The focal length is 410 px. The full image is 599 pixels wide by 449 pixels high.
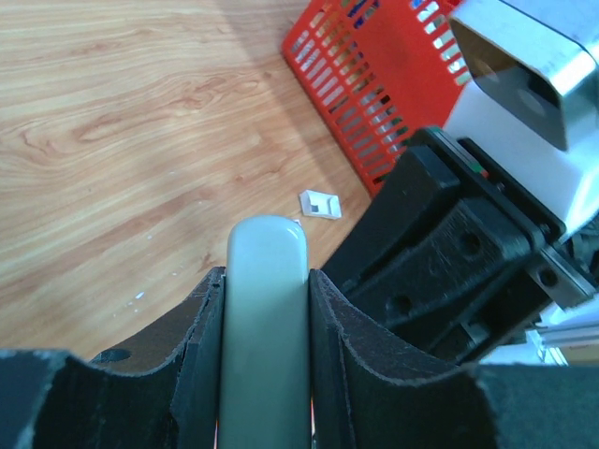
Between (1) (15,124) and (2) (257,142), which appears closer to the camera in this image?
(1) (15,124)

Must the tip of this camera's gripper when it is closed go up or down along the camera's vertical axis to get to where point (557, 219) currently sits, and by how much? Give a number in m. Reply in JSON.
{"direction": "up", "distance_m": 0.020}

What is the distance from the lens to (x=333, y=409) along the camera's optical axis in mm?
90

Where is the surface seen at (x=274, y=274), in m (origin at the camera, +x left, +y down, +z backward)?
(0.008, 0.016, -0.128)

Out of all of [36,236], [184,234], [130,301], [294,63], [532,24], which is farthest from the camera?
[294,63]

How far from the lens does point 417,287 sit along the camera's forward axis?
0.140 metres

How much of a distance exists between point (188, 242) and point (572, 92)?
336 millimetres

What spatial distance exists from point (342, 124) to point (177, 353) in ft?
1.759

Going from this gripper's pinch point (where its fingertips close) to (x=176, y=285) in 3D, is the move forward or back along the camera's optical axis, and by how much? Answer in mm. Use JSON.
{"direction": "forward", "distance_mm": 211}

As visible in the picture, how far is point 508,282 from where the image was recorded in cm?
14.8

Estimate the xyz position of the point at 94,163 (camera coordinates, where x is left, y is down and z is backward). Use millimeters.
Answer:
(182, -54, -346)

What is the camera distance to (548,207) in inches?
5.23

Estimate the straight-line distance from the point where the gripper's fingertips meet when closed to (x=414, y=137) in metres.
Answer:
0.075

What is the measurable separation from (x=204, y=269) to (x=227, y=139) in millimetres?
161

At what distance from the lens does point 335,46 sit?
0.522 metres

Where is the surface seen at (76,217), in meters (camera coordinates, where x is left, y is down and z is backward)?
(0.184, -0.006, -0.320)

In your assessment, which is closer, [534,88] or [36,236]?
[534,88]

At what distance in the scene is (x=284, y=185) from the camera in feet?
1.638

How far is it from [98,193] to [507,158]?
1.037ft

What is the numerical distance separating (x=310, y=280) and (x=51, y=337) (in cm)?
24.3

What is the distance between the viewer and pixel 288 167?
1.685ft

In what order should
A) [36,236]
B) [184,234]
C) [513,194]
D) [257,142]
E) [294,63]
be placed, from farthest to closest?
[294,63] → [257,142] → [184,234] → [36,236] → [513,194]

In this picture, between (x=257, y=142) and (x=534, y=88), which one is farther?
(x=257, y=142)

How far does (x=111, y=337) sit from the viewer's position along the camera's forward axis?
0.308 m

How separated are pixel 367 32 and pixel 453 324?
16.86 inches

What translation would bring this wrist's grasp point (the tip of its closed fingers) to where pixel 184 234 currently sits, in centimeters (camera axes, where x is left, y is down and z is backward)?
(9.9, -0.9, -23.4)

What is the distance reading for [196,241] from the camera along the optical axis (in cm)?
38.9
